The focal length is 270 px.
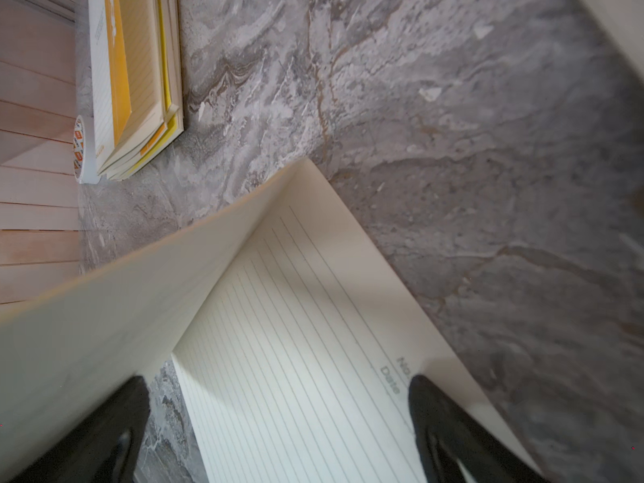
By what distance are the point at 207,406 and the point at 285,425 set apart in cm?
8.3

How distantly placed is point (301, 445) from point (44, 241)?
0.657 meters

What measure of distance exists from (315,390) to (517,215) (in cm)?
10.4

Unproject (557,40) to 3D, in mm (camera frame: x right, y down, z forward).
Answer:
(63, -51, 84)

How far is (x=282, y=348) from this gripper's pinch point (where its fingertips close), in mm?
48

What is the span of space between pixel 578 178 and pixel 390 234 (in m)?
0.052

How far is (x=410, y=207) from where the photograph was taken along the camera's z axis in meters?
0.107

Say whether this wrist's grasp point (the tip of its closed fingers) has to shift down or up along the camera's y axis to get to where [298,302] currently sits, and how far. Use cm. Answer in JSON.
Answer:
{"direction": "up", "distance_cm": 2.1}

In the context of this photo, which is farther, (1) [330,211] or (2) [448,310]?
(1) [330,211]

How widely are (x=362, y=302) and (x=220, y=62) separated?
173mm

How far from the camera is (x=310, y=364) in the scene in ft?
0.431

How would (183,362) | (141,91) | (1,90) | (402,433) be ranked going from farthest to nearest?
(1,90), (183,362), (141,91), (402,433)

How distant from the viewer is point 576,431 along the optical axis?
0.274 feet

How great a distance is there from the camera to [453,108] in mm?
98

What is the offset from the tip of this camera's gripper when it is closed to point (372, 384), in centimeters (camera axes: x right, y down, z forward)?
(3.3, 0.4, 2.0)

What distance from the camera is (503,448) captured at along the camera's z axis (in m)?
0.071

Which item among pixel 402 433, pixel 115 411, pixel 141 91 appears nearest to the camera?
pixel 115 411

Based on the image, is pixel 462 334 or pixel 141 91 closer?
pixel 462 334

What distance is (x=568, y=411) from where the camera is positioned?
8.4 centimetres

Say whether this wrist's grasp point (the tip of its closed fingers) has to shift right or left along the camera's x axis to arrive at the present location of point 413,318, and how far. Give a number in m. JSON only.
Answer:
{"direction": "right", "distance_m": 0.047}

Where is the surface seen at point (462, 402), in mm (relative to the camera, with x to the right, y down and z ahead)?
(45, 50, 98)

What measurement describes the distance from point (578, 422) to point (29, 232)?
0.748 metres

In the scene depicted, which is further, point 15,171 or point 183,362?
point 15,171

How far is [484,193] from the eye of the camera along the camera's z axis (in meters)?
0.094

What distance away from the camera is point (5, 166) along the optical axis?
16.75 inches

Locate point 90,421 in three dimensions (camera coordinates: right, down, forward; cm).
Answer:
(-6.2, 4.5, 6.4)

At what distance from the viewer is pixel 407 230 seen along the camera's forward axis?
4.23 inches
